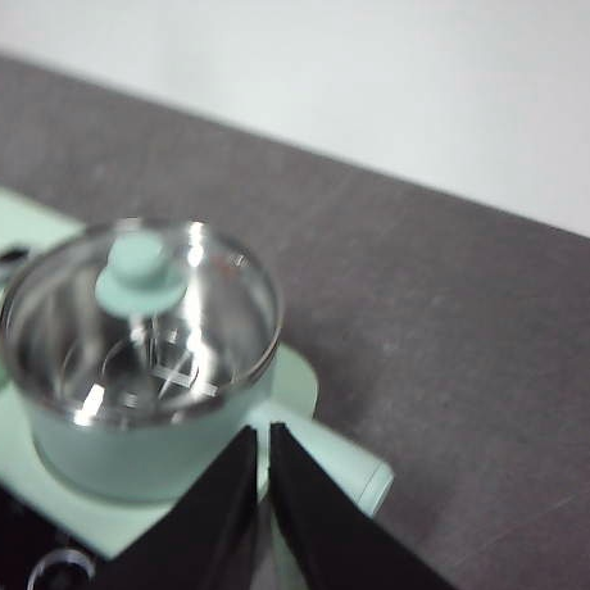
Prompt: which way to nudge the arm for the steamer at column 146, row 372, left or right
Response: Left.

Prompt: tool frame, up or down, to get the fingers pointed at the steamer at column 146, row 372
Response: Down.

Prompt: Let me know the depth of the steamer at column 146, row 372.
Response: 353 millimeters.

